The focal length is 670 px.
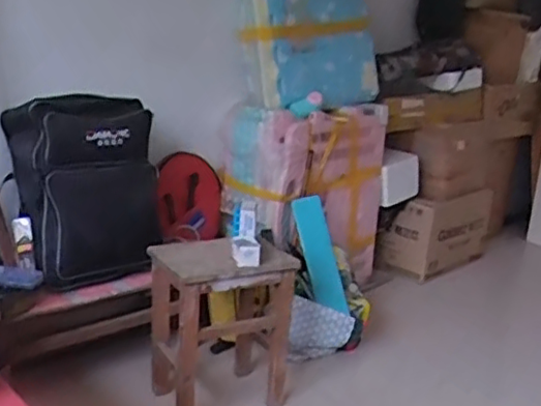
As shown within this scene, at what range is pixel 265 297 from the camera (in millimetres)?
2270

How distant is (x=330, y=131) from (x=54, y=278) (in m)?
1.070

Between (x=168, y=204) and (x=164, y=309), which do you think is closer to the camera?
(x=164, y=309)

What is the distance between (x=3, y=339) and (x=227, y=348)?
768 mm

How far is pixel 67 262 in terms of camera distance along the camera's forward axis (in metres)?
1.858

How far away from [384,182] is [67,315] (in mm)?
1434

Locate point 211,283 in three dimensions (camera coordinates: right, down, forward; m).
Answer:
(-0.150, 0.204, 1.691)

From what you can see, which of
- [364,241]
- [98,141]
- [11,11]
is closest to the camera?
[98,141]

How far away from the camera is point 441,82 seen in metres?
2.815

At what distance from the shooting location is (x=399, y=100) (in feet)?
8.751

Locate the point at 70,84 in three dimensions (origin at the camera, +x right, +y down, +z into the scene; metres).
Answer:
(-0.711, -0.422, 2.376)

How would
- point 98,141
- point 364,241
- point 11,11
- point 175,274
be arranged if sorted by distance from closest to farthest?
point 175,274 → point 98,141 → point 11,11 → point 364,241

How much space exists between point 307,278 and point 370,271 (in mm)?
743

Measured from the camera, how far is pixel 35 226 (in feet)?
6.092

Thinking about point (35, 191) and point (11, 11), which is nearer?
point (35, 191)

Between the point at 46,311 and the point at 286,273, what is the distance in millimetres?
662

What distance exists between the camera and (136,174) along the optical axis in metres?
1.946

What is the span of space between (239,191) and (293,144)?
27.4 centimetres

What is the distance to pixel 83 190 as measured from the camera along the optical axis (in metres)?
1.856

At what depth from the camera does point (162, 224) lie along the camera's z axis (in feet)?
6.854

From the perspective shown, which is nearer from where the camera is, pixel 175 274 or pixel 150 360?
pixel 175 274

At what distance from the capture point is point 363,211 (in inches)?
107.78

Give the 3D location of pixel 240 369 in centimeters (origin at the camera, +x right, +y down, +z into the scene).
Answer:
(-9.1, 50.3, 201.9)
